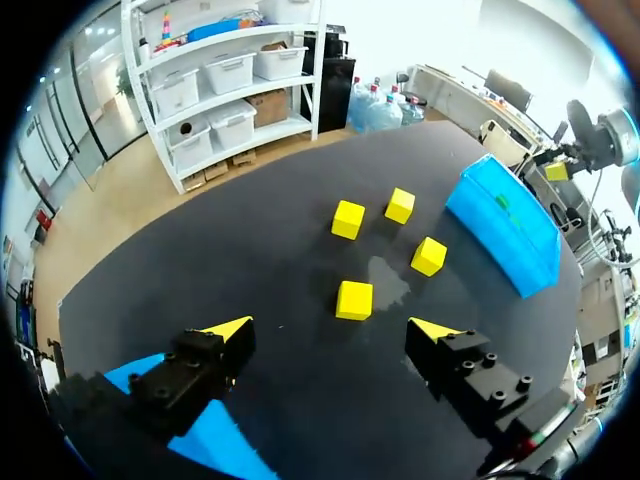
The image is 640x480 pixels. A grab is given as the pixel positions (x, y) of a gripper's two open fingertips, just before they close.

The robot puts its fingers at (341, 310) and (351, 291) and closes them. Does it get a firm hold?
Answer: No

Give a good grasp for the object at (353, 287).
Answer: [[326, 300], [376, 306]]

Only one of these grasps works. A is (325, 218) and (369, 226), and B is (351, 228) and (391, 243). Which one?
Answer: A

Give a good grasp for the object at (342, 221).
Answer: [[326, 218], [366, 230]]

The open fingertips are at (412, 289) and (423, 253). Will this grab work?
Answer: No

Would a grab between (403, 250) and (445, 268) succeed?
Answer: Yes

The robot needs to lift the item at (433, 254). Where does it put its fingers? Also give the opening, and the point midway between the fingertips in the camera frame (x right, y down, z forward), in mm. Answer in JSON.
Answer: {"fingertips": [[407, 250], [441, 270]], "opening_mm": 52, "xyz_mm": [117, 20, 239]}

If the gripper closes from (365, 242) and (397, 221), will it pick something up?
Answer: No

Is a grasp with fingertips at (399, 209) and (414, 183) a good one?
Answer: No

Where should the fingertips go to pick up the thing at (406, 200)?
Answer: [[380, 203], [414, 217]]

